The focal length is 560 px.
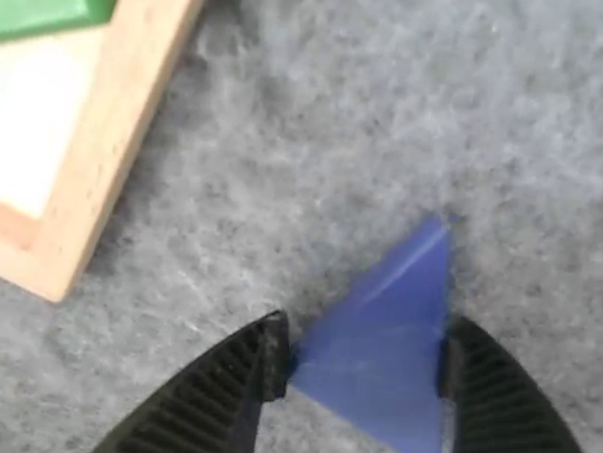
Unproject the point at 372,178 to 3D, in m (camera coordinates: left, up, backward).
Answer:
(-0.013, 0.009, -0.106)

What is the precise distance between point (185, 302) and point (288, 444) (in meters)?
0.048

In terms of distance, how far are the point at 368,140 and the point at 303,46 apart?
2.0 cm

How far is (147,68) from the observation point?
0.090m

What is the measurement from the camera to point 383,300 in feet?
0.355

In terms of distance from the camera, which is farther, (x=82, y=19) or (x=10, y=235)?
(x=10, y=235)

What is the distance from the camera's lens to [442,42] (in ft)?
0.305

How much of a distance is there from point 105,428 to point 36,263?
0.057 m

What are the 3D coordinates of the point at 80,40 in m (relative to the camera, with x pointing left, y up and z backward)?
(0.037, 0.031, -0.096)

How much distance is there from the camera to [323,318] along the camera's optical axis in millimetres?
118

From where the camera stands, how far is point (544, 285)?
112 mm

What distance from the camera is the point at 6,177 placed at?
0.111m

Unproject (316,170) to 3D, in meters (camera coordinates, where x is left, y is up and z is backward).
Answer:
(-0.003, 0.011, -0.106)

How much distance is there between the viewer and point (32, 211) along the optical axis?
11.4 cm

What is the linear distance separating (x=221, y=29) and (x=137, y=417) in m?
0.066

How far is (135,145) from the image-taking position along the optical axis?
3.95 inches

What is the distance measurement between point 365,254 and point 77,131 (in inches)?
2.26

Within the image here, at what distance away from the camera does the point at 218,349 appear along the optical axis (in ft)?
0.354

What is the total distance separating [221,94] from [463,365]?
6.7cm

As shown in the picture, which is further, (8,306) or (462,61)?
(8,306)

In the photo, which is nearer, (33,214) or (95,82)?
(95,82)
